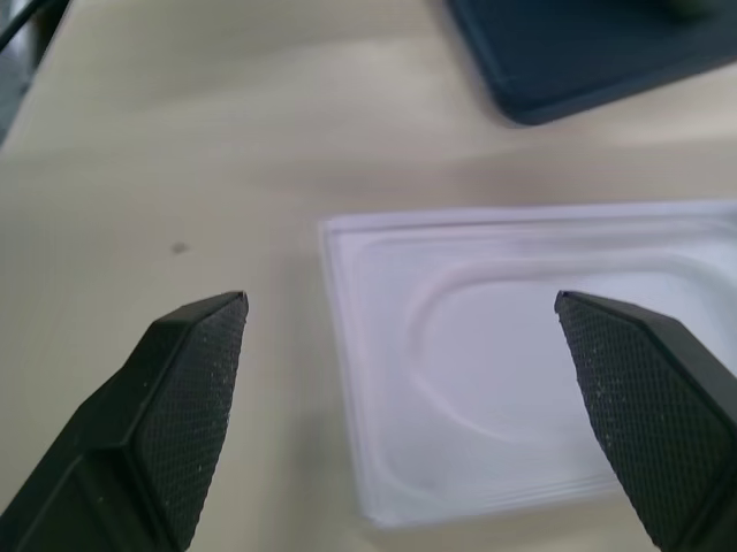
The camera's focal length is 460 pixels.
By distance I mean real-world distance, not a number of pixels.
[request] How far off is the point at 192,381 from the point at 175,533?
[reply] Best guess: 0.02 metres.
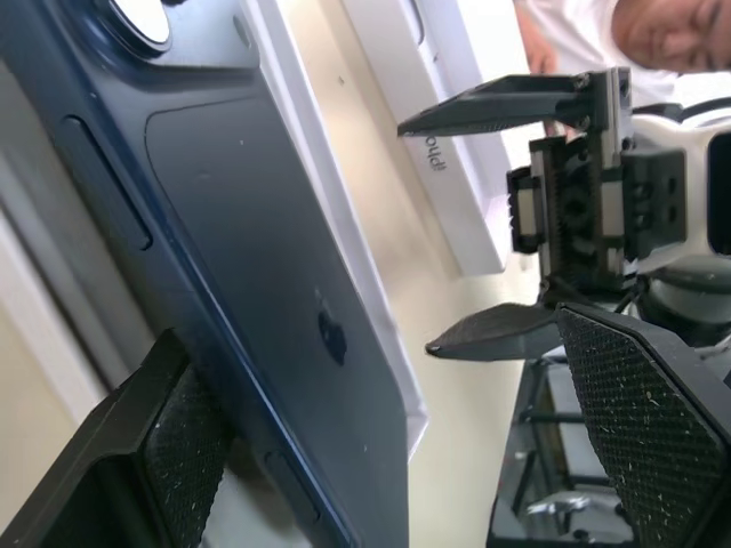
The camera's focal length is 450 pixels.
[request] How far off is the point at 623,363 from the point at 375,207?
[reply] Best guess: 0.19 metres.
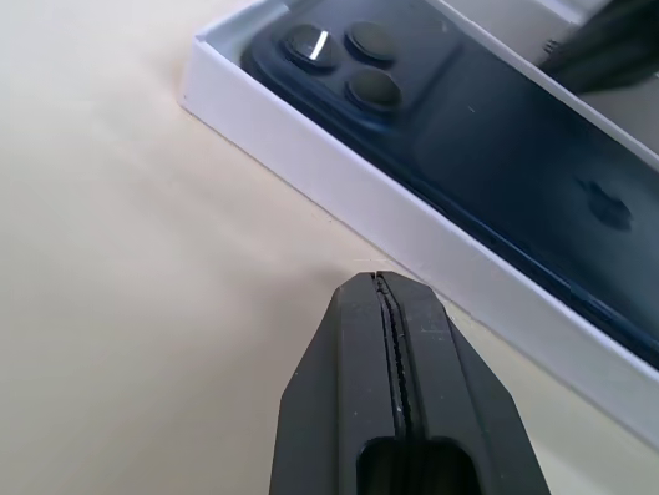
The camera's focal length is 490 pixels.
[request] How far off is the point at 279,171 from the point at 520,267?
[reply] Best guess: 0.06 metres.
